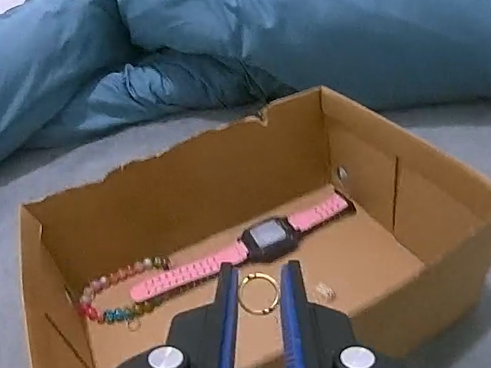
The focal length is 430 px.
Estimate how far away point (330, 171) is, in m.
0.438
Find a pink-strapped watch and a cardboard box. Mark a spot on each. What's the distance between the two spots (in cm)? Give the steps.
Pink-strapped watch: pixel (269, 239), depth ≈ 37.2 cm
Cardboard box: pixel (404, 264), depth ≈ 34.2 cm
Offset across the image ≈ 11.5 cm
Depth offset = 37.2 - 34.2 = 3.0 cm
Total distance = √(offset across the image² + depth offset²) = √(11.5² + 3.0²) = 11.9 cm
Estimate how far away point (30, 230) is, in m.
0.297
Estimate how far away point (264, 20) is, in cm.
46.1
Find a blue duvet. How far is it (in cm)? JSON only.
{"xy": [246, 7], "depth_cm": 46.1}
